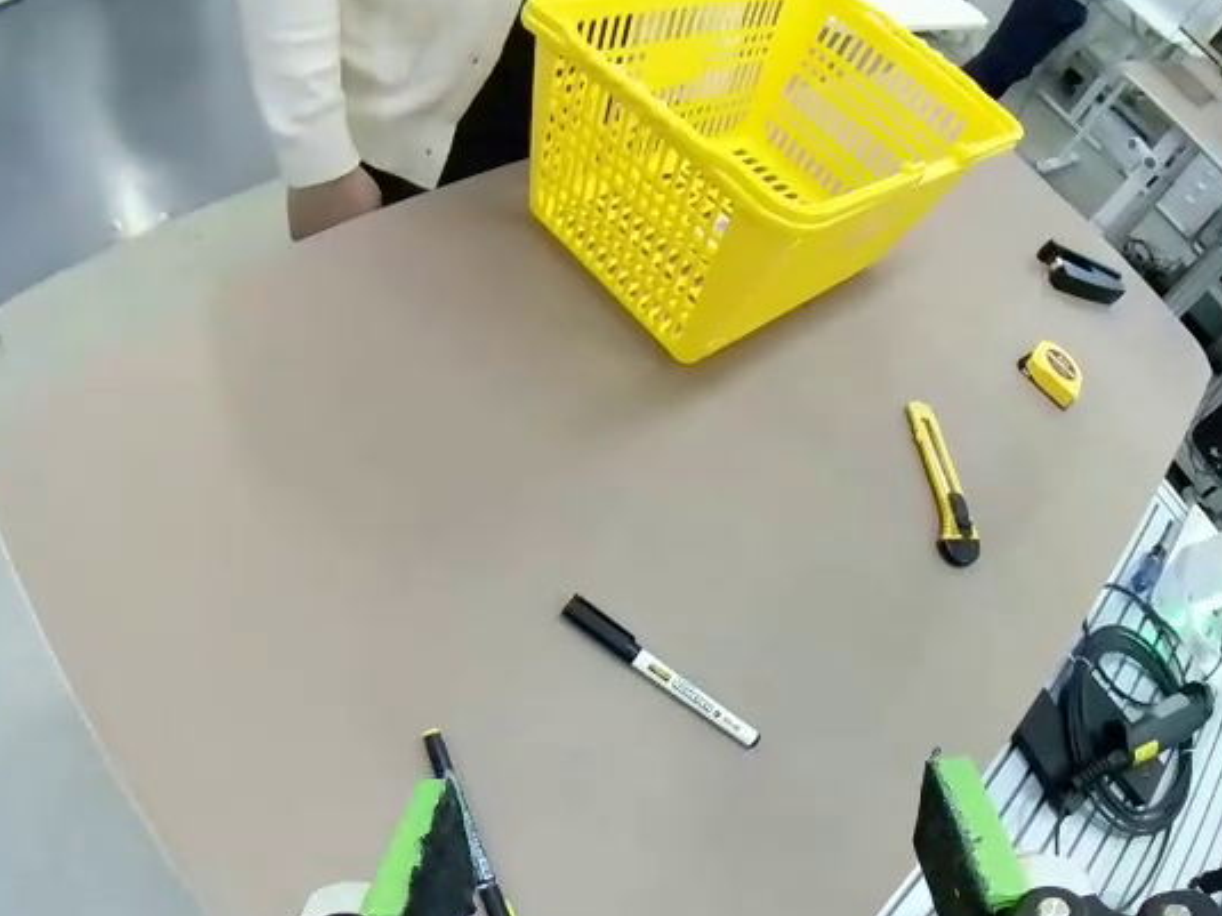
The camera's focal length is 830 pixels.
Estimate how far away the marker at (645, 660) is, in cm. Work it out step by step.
Physical span ≈ 13.6 cm
Edge pixels: (570, 604), (756, 743)
Span in the image = √((756 - 570)² + (743 - 604)²) = 232 px
Depth = focal length × physical span / span in the image = 830 × 13.6 / 232 = 48.7 cm
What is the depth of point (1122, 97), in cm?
346.3
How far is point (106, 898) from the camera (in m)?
1.01
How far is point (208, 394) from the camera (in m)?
0.46
